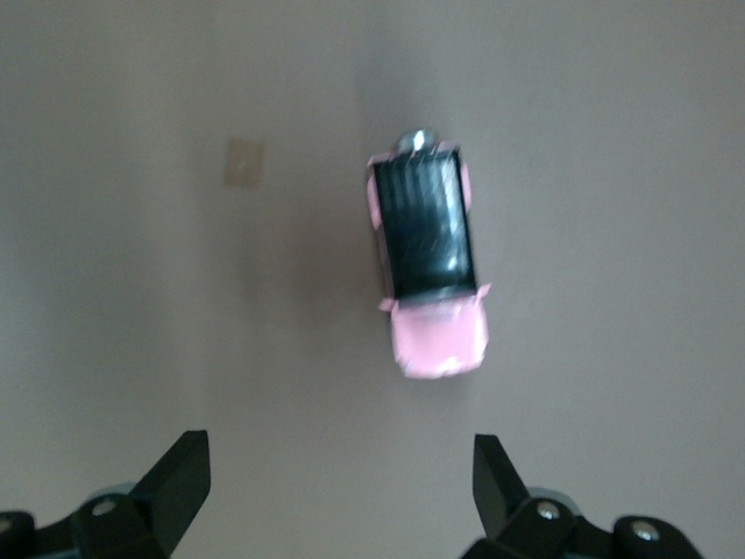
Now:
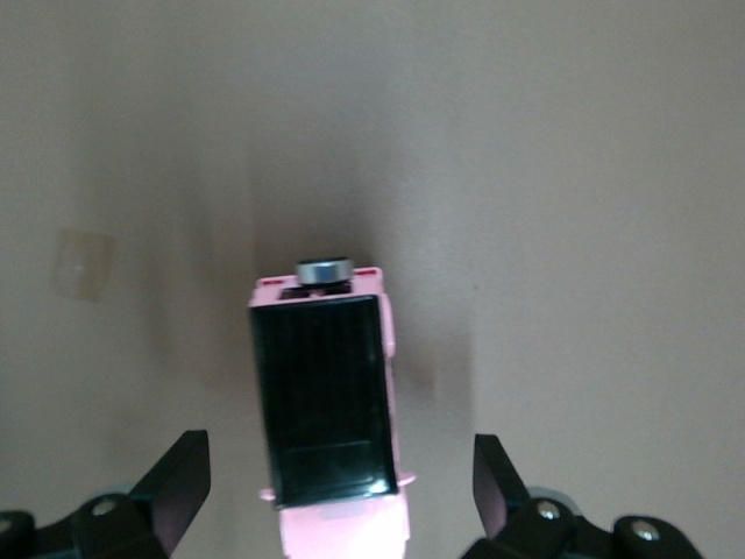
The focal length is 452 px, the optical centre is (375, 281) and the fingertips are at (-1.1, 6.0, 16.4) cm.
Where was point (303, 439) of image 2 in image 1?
[412, 251]
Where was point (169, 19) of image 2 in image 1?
out of view
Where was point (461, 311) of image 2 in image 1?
[519, 179]
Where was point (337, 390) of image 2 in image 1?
[433, 213]
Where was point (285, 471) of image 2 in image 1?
[401, 273]
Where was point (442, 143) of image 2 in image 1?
[500, 47]
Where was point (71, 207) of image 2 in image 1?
[234, 124]
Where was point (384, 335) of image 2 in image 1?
[463, 185]
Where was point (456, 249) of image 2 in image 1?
[514, 130]
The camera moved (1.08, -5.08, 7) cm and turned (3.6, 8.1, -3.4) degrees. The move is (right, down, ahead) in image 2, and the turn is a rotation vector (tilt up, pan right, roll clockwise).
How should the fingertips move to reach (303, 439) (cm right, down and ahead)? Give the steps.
Match in image 1: (412, 251)
Lens distortion: small
Corrected for the turn = (412, 251) rotated by (-3.6, -8.1, 3.4) degrees = (349, 280)
Disparity in y = 280 − 439 = -159 px
Pixels from centre = 280 − 281 = -1 px
Depth = (focal length × move down − pixels from centre × move ahead) ÷ disparity = (452 × (-5.08) − (-1) × 7) ÷ (-159) = (-2296.16 − (-7)) ÷ (-159) = -2289.16 ÷ (-159) = 14.4 cm
Right of the camera = (x − centre x) × depth ÷ focal length = (303 − 375) × 14.4 ÷ 452 = -2.3 cm
Down from the camera = (y − centre y) × depth ÷ focal length = (439 − 281) × 14.4 ÷ 452 = 5.0 cm
From the fingertips = (right, down, depth) − fingertips = (-2.3, 5.0, 14.4) − (-1.1, 6.0, 16.4) = (-1.2, -1.0, -2.0) cm
Between the fingers? maybe
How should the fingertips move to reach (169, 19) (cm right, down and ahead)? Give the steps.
Match in image 1: out of view, so can't triangulate
Depth by eye ≈ 17.9 cm
Right of the camera ≈ -8.3 cm
Down from the camera ≈ -10.5 cm
From the fingertips = (right, down, depth) − fingertips = (-8.3, -10.5, 17.9) − (-1.1, 6.0, 16.4) = (-7.2, -16.5, 1.5) cm
Between the fingers? no
